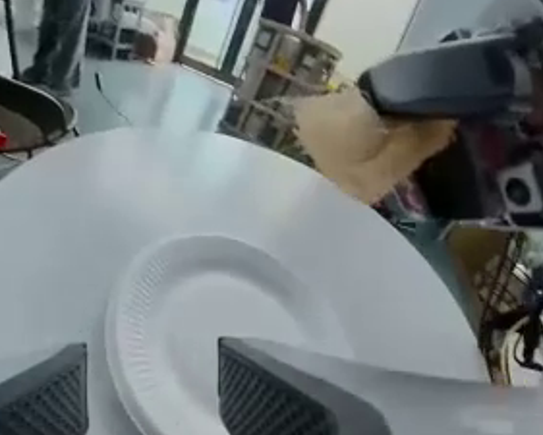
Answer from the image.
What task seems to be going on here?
Possibly wiping or clearing a table
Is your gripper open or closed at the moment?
It is open
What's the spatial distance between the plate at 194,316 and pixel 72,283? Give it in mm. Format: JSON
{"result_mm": 72}
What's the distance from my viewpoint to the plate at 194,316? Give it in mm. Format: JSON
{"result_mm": 160}
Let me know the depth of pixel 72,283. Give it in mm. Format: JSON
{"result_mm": 129}
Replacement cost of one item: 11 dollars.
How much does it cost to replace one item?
Replacing one item costs 11 dollars.
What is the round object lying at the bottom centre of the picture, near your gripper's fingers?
It is a white plate with a ribbed rim.
